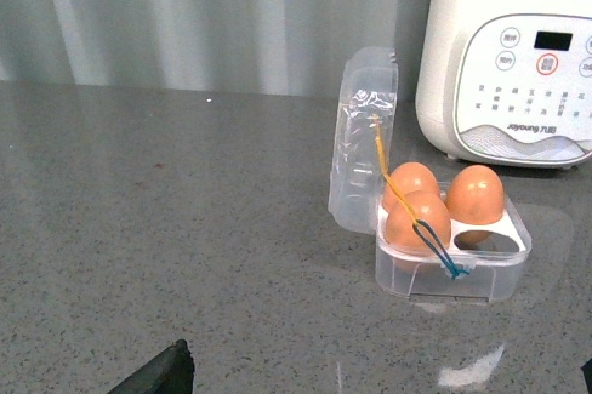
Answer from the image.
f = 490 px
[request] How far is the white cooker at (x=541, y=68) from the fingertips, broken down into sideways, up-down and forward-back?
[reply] Move the gripper 0.166m to the right, 0.000m up and 0.379m forward.
